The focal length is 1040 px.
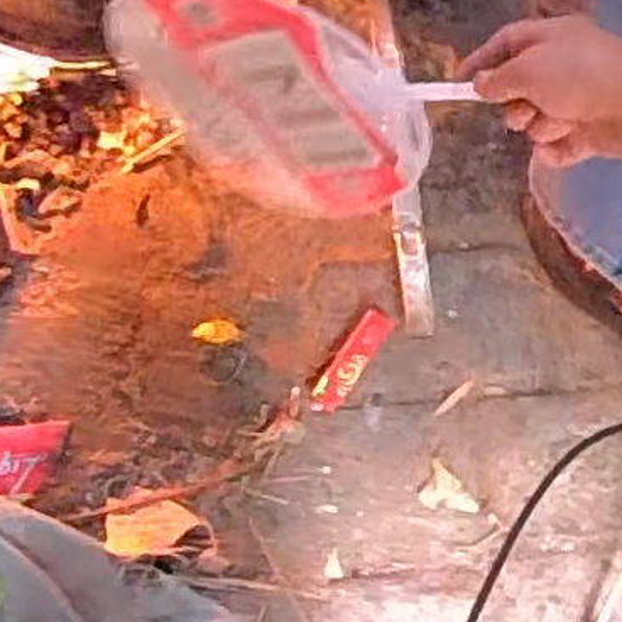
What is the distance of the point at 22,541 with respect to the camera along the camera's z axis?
29.13 inches

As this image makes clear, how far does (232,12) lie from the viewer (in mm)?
628

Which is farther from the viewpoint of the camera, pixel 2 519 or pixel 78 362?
pixel 78 362

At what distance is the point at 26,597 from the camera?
728mm

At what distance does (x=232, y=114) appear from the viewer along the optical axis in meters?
0.723

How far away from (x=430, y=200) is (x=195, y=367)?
0.781 feet

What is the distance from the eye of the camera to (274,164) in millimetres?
758

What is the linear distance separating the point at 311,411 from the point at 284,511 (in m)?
0.079

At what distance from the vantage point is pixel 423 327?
0.821 metres

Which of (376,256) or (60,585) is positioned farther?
(376,256)

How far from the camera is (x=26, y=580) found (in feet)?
2.406

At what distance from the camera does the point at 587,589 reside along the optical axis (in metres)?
0.760

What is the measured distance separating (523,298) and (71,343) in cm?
36.2

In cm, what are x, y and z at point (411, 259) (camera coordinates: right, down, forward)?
(8.1, -4.1, 83.2)

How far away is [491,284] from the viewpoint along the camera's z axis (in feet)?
2.770

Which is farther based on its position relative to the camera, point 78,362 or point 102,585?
point 78,362

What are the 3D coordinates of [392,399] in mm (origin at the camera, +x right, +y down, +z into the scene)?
(64, 69, 811)

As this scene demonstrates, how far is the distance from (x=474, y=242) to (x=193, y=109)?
0.265 m

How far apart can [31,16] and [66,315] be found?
227 mm

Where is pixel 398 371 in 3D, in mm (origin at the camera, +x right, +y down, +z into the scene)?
(68, 47, 815)

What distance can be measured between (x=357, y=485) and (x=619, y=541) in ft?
0.658
